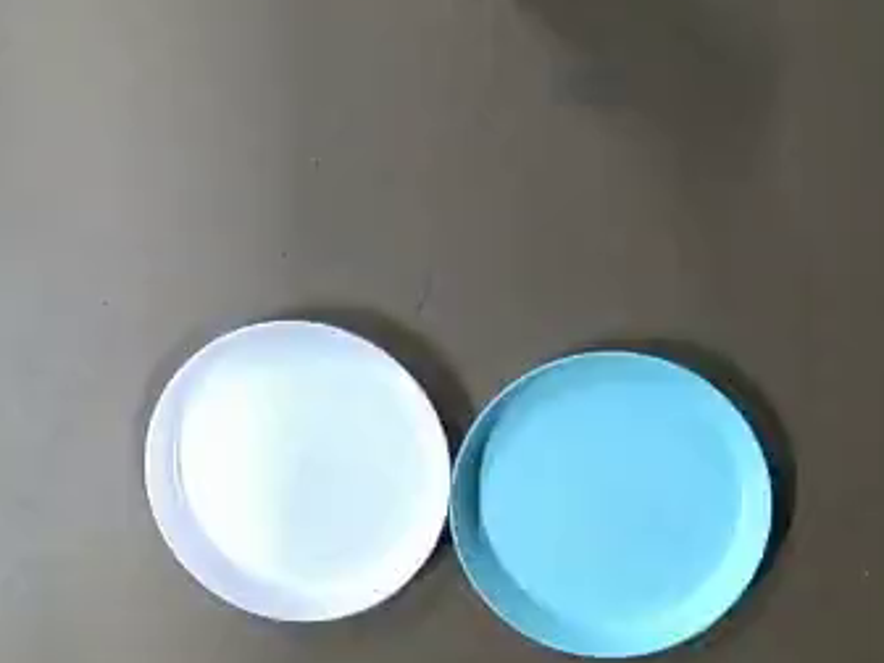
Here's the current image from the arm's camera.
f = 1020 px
Judging by the image, how wide do you think the round plate located at (295, 448) is, in centimetres? Round it.
Around 18 cm across.
